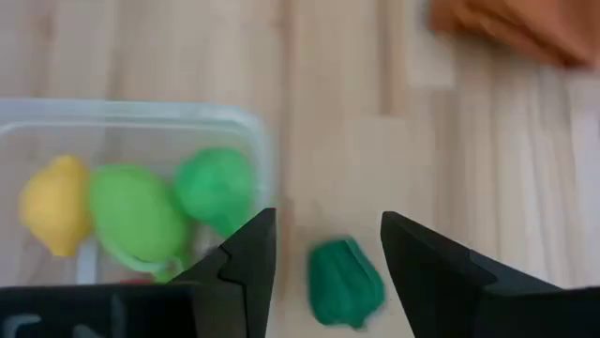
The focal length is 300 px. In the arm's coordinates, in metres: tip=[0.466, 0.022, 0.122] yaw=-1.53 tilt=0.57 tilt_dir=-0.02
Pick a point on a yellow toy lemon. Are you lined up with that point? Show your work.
Yellow toy lemon: pixel (54, 214)
Going straight down, the gripper lands at: (305, 229)
Offset right in the picture ~ -0.148 m
Offset up in the picture ~ 0.007 m
Picture right, in the arm's axes = (cos(yaw), sin(yaw)) = (cos(-1.53), sin(-1.53)) = (0.041, -0.999)
Picture up, in the arm's axes = (-sin(yaw), cos(yaw)) = (0.999, 0.041)
Move = offset right * picture right + offset up * picture up = -0.148 * (0.041, -0.999) + 0.007 * (0.999, 0.041) = (0.001, 0.148) m
Goal = tip + move = (0.466, 0.022) + (0.001, 0.148) = (0.467, 0.170) m
Length of the move = sqrt(0.001**2 + 0.148**2) = 0.148 m
Lined up (within 0.02 m)? 0.148 >= 0.02, so no
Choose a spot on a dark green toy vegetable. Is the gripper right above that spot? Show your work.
Dark green toy vegetable: pixel (347, 295)
Going straight down, the gripper lands at: (305, 229)
Offset right in the picture ~ 0.022 m
Offset up in the picture ~ -0.038 m
Picture right, in the arm's axes = (cos(yaw), sin(yaw)) = (cos(-1.53), sin(-1.53)) = (0.041, -0.999)
Picture up, in the arm's axes = (-sin(yaw), cos(yaw)) = (0.999, 0.041)
Move = offset right * picture right + offset up * picture up = 0.022 * (0.041, -0.999) + (-0.038) * (0.999, 0.041) = (-0.037, -0.024) m
Goal = tip + move = (0.466, 0.022) + (-0.037, -0.024) = (0.429, -0.002) m
Length of the move = sqrt((-0.037)**2 + (-0.024)**2) = 0.044 m
Lined up (within 0.02 m)? 0.044 >= 0.02, so no
